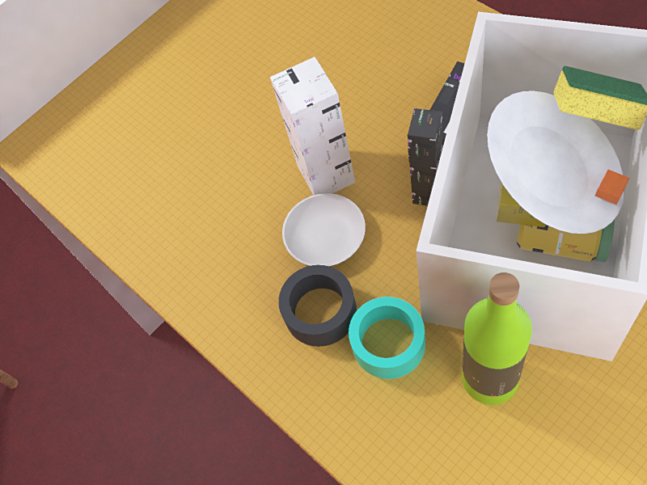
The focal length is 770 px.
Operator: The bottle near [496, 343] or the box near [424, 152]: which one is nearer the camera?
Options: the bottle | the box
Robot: the bottle
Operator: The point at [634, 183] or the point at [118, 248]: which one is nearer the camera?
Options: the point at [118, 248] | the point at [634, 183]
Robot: the point at [634, 183]
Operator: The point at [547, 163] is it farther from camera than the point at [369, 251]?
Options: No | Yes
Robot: No
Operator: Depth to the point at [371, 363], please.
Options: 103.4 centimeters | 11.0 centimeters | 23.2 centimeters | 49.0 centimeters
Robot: 103.4 centimeters
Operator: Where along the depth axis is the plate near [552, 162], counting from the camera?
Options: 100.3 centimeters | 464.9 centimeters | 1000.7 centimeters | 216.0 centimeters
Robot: 100.3 centimeters
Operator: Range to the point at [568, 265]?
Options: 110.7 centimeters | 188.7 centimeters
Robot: 110.7 centimeters
